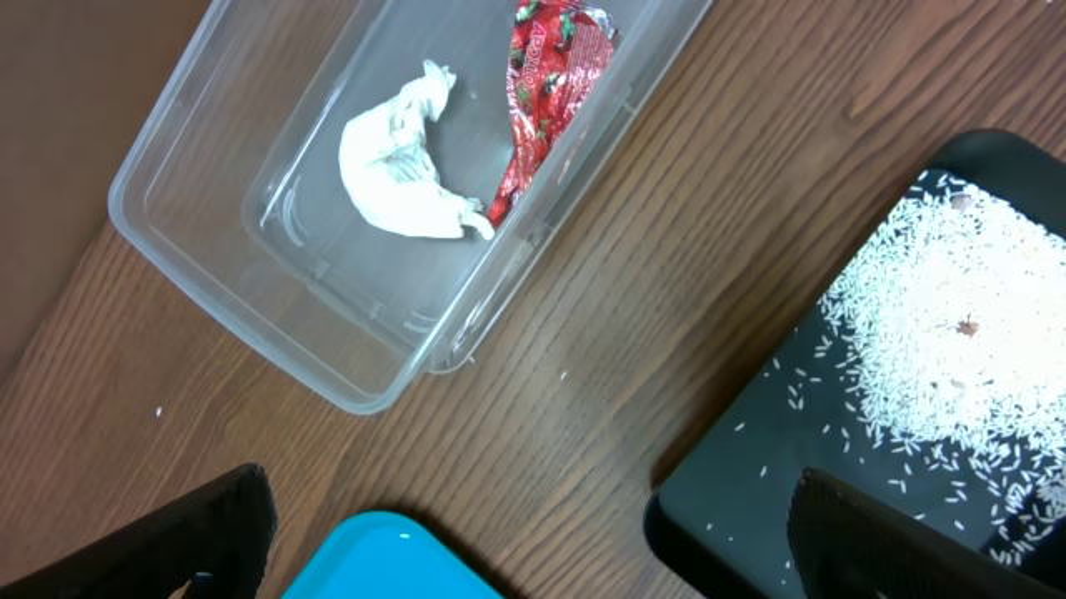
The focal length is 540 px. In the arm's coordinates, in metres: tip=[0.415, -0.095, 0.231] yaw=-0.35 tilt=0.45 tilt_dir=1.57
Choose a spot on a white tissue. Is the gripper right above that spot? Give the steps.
White tissue: at (408, 207)
Where the gripper would land: (594, 352)
Error right in the image ≈ -0.104 m
Error up in the image ≈ 0.084 m
Image right, in the arm's axes = (cos(yaw), sin(yaw)) = (cos(-0.35), sin(-0.35)) = (0.939, -0.343)
Image up, in the arm's axes = (-sin(yaw), cos(yaw)) = (0.343, 0.939)
Move = error right × image right + error up × image up = -0.104 × (0.939, -0.343) + 0.084 × (0.343, 0.939) = (-0.069, 0.115) m
Goal = tip + move = (0.415, -0.095) + (-0.069, 0.115) = (0.346, 0.020) m
Length of the move = √((-0.069)² + 0.115²) = 0.134 m
Lined up (within 0.02 m)? 0.134 ≥ 0.02, so no
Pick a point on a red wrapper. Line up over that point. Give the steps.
Red wrapper: at (563, 30)
Where the gripper would land: (594, 352)
Error right in the image ≈ -0.015 m
Error up in the image ≈ 0.176 m
Image right, in the arm's axes = (cos(yaw), sin(yaw)) = (cos(-0.35), sin(-0.35)) = (0.939, -0.343)
Image up, in the arm's axes = (-sin(yaw), cos(yaw)) = (0.343, 0.939)
Move = error right × image right + error up × image up = -0.015 × (0.939, -0.343) + 0.176 × (0.343, 0.939) = (0.046, 0.170) m
Goal = tip + move = (0.415, -0.095) + (0.046, 0.170) = (0.461, 0.075) m
Length of the move = √(0.046² + 0.170²) = 0.176 m
Lined up before moving (within 0.02 m)? 0.176 ≥ 0.02, so no
